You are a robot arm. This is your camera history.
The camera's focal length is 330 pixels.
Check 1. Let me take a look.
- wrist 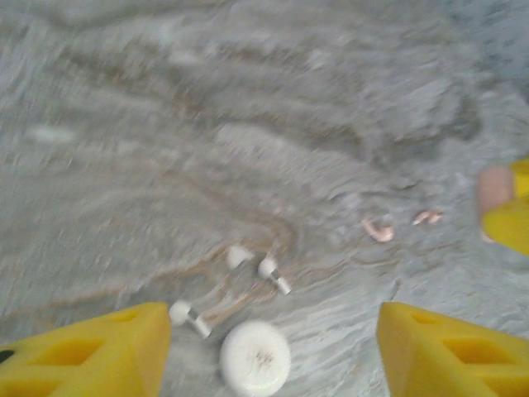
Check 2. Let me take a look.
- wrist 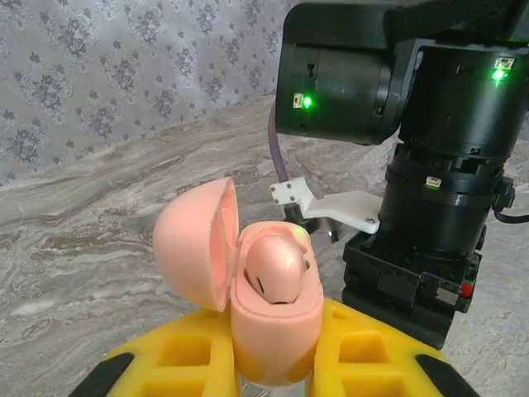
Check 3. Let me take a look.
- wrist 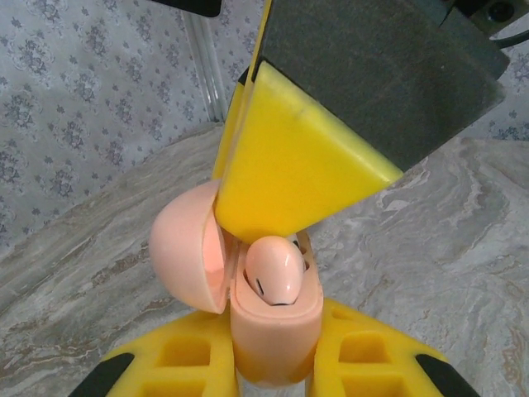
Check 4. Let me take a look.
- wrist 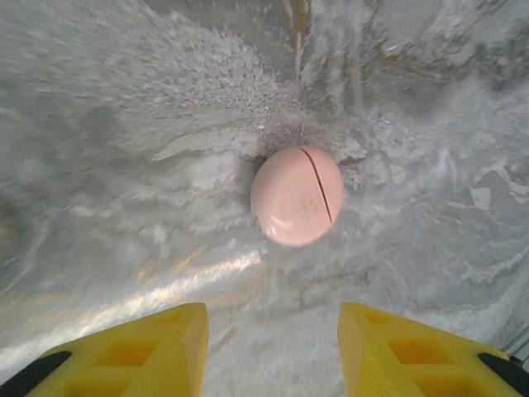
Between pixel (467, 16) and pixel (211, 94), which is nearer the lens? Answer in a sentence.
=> Pixel (211, 94) is in front.
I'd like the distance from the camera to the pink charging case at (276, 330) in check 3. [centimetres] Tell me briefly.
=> About 6.2 centimetres from the camera.
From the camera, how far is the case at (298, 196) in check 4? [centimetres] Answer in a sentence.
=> It's 14.9 centimetres away.
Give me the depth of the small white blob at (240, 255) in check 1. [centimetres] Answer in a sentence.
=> The camera is 26.4 centimetres from the small white blob at (240, 255) in check 1.
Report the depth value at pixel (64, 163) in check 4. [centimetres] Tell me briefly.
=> Roughly 12.0 centimetres.
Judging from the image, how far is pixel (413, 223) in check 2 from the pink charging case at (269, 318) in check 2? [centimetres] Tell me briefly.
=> About 14.2 centimetres.
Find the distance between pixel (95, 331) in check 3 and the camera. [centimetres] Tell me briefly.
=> Approximately 33.0 centimetres.
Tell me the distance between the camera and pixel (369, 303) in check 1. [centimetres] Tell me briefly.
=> 28.1 centimetres or so.
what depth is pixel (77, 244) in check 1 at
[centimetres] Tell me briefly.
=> Close to 22.9 centimetres.
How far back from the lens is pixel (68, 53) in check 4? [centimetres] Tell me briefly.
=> About 11.3 centimetres.
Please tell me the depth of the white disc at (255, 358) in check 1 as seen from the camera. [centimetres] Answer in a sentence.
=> I'd estimate 21.3 centimetres.
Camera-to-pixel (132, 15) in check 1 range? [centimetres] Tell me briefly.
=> Roughly 34.8 centimetres.
